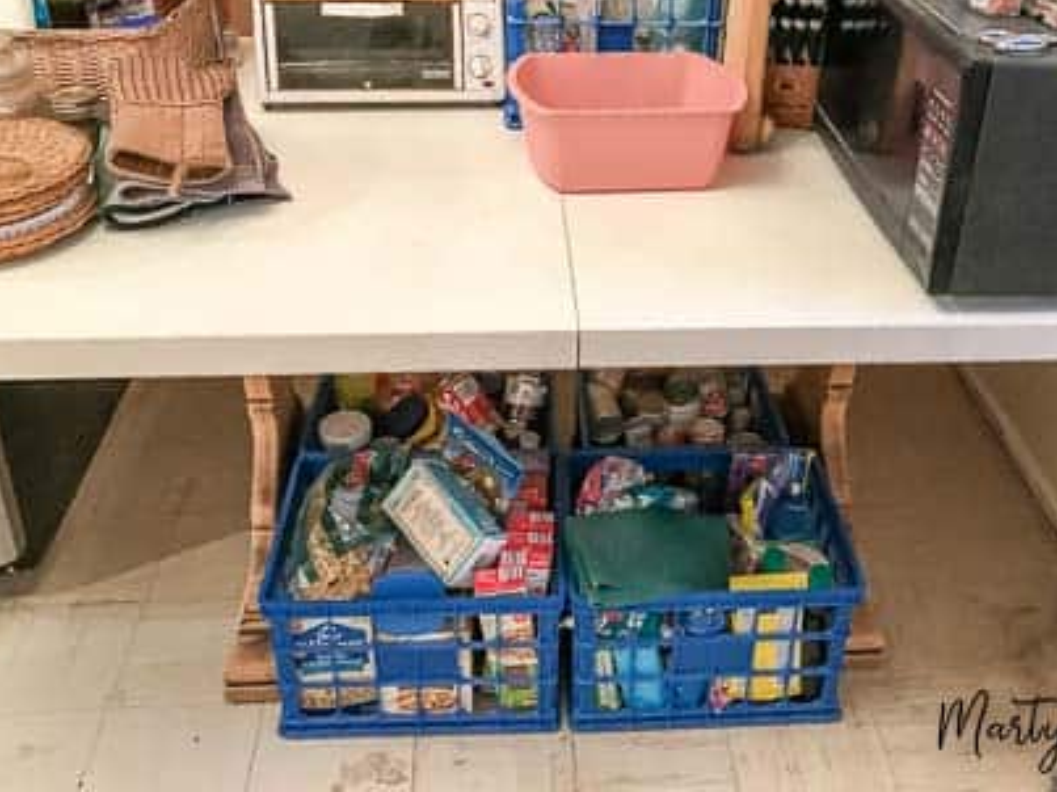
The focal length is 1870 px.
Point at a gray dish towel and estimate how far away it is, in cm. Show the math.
Pixel: (198, 192)
Edges: (103, 216), (271, 156)
Apparent size = sqrt((271 - 103)^2 + (216 - 156)^2) = 178 px
True size: about 22.0 cm
Depth = focal length * true size / apparent size = 1870 * 22.0 / 178 = 231.1 cm
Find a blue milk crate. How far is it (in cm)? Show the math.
Pixel: (402, 643)
Edges: (263, 580), (559, 719)
Apparent size = sqrt((559 - 263)^2 + (719 - 580)^2) = 327 px
True size: about 44.2 cm
Depth = focal length * true size / apparent size = 1870 * 44.2 / 327 = 252.8 cm
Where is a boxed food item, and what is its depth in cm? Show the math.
Pixel: (444, 523)
Edges: (405, 473), (478, 567)
Apparent size = sqrt((478 - 405)^2 + (567 - 473)^2) = 119 px
True size: about 16.1 cm
Depth = focal length * true size / apparent size = 1870 * 16.1 / 119 = 253.0 cm
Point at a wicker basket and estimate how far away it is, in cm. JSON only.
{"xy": [124, 43], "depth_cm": 247.5}
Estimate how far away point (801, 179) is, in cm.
251.2
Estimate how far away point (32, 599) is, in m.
2.76
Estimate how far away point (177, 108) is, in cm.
232.3
